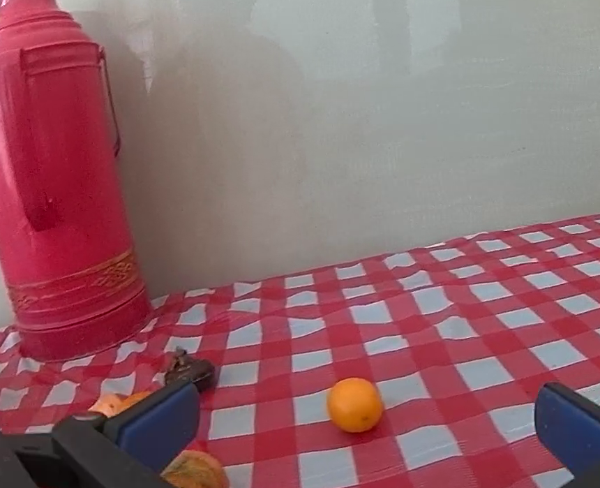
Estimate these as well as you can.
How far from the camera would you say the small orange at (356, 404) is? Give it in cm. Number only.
27.6
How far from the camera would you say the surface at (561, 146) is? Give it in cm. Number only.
59.2
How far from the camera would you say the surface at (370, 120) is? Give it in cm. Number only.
57.4
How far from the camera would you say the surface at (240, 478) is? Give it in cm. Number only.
26.1
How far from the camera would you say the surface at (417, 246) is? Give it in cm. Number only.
61.0
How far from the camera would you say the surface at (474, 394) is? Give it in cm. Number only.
29.5
